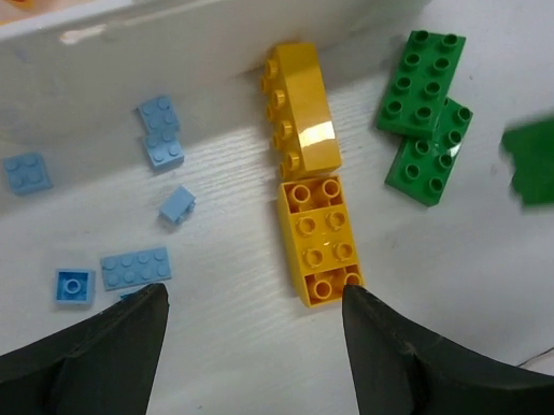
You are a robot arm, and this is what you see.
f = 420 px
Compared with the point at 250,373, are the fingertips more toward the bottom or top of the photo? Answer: top
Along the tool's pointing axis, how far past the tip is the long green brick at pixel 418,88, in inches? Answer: 5.3 inches
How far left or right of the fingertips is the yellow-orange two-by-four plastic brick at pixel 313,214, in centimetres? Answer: right 2.4 centimetres
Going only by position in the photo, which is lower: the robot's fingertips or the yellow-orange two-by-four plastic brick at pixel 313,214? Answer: the robot's fingertips
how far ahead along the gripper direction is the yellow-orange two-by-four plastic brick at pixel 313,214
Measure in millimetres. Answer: 63 millimetres
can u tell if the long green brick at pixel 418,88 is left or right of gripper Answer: right
